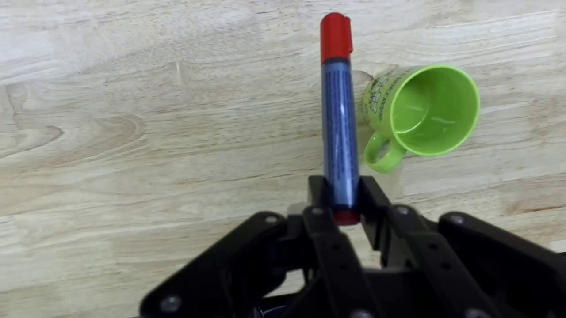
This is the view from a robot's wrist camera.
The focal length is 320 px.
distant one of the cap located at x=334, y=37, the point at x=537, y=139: the point at x=537, y=139
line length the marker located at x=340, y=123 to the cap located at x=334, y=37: 2.1 inches
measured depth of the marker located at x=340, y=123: 6.6 inches
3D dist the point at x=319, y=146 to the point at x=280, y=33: 5.5 inches
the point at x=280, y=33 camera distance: 14.5 inches
